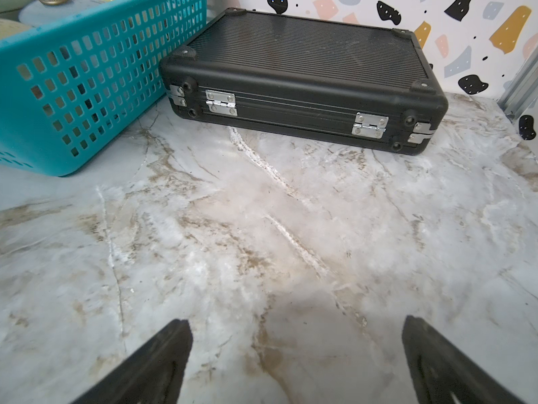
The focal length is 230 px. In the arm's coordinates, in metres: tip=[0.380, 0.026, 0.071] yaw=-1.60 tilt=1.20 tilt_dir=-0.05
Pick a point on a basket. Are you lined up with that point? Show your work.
Basket: at (68, 88)
Going straight down, the gripper lands at: (293, 357)
Offset right in the picture ≈ -0.186 m
Offset up in the picture ≈ 0.152 m
Picture right, in the arm's axes = (cos(yaw), sin(yaw)) = (cos(-1.60), sin(-1.60)) = (-0.029, -1.000)
Picture up, in the arm's axes = (-sin(yaw), cos(yaw)) = (1.000, -0.029)
Move = offset right × picture right + offset up × picture up = -0.186 × (-0.029, -1.000) + 0.152 × (1.000, -0.029) = (0.157, 0.182) m
Target = tip + move = (0.380, 0.026) + (0.157, 0.182) = (0.537, 0.208) m
Length of the move = √(0.157² + 0.182²) = 0.240 m
Lined up (within 0.02 m)? 0.240 ≥ 0.02, so no
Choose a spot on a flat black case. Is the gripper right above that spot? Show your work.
Flat black case: at (305, 70)
Going straight down, the gripper lands at: (293, 357)
Offset right in the picture ≈ 0.003 m
Offset up in the picture ≈ 0.229 m
Picture right, in the arm's axes = (cos(yaw), sin(yaw)) = (cos(-1.60), sin(-1.60)) = (-0.029, -1.000)
Picture up, in the arm's axes = (-sin(yaw), cos(yaw)) = (1.000, -0.029)
Move = offset right × picture right + offset up × picture up = 0.003 × (-0.029, -1.000) + 0.229 × (1.000, -0.029) = (0.229, -0.010) m
Target = tip + move = (0.380, 0.026) + (0.229, -0.010) = (0.609, 0.016) m
Length of the move = √(0.229² + (-0.010)²) = 0.229 m
Lined up (within 0.02 m)? 0.229 ≥ 0.02, so no
